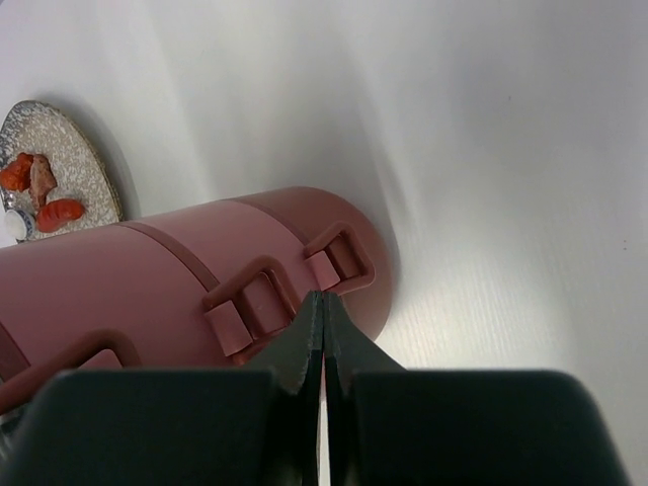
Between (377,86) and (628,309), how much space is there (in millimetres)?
205

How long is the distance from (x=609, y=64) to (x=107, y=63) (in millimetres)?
426

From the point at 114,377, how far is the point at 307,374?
0.045 m

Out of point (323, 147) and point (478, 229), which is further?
point (323, 147)

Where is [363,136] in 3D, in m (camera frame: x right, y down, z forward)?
(0.025, -0.078, 0.280)

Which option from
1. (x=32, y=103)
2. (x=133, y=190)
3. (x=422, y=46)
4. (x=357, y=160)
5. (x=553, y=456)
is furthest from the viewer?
(x=32, y=103)

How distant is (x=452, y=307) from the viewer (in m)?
0.279

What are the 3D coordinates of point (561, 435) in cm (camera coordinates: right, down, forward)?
(1.8, 1.5, 3.0)

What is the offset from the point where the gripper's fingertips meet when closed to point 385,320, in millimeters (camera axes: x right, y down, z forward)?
(44, 35, 144)

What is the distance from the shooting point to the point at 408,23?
0.246m

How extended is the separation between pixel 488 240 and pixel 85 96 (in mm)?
438

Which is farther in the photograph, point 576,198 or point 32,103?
point 32,103

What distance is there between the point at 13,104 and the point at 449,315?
0.594 metres

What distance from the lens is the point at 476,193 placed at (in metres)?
0.251

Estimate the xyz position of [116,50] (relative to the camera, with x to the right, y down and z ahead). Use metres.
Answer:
(-0.207, -0.194, 0.385)

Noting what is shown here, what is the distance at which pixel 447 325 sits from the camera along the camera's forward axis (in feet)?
0.934

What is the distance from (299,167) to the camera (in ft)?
1.028

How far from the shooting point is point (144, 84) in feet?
1.239

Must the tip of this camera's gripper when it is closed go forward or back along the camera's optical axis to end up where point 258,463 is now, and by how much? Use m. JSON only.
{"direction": "back", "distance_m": 0.116}

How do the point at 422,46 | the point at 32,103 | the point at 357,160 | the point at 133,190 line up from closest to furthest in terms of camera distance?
the point at 422,46 → the point at 357,160 → the point at 133,190 → the point at 32,103

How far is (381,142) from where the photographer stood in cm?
27.5

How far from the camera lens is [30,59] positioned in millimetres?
463

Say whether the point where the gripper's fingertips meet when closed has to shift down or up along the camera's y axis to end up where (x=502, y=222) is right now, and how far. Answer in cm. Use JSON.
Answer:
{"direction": "up", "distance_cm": 3.5}

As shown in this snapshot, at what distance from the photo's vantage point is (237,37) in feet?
1.023

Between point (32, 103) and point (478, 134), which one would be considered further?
point (32, 103)

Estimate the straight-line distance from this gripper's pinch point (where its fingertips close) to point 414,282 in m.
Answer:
0.154

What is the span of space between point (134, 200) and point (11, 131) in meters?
0.226
